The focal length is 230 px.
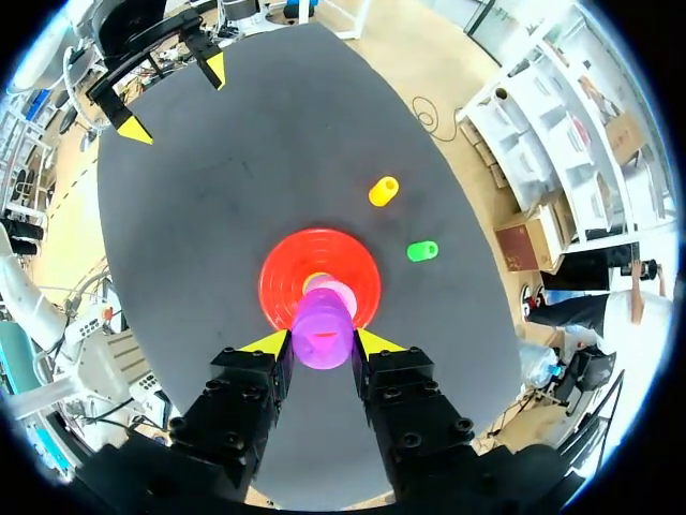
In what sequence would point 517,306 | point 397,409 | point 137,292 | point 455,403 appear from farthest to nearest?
point 517,306, point 455,403, point 137,292, point 397,409

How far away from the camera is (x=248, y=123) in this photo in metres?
0.337

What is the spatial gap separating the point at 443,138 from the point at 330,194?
1291 mm

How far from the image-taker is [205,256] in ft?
1.027

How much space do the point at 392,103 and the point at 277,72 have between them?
0.245 metres

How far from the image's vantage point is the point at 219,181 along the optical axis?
32.5cm

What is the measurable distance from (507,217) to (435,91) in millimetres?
1047

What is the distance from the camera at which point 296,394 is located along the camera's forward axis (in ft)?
1.012

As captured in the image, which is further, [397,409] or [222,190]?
[222,190]

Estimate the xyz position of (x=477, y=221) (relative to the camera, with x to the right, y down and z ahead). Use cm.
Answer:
(27.9, -5.5, 36.4)

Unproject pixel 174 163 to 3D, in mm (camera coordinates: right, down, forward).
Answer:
(-284, -158, 318)

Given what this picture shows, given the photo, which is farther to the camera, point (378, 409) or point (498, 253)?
point (498, 253)

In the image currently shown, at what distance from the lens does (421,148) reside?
14.36 inches

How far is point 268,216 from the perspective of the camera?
0.328 m

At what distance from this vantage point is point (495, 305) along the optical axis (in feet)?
1.161

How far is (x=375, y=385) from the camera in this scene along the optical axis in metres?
0.075

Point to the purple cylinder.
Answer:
(323, 320)

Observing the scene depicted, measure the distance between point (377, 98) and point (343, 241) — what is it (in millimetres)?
301
